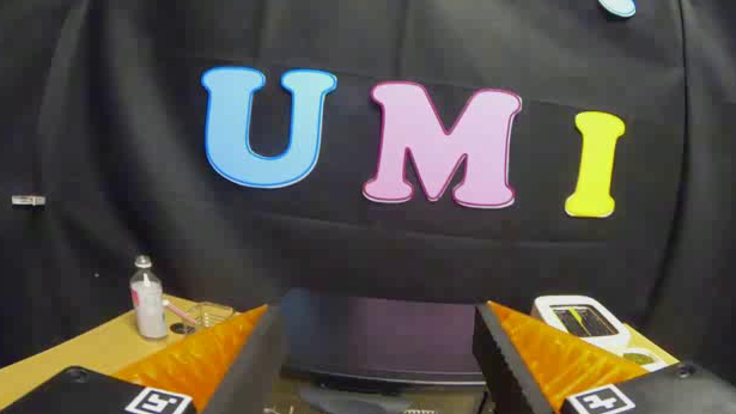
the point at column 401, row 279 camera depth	90.1 centimetres
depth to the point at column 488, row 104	87.5 centimetres
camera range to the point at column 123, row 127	79.6 centimetres
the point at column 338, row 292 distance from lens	89.9 centimetres
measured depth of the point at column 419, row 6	84.1 centimetres
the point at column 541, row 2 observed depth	85.7 centimetres
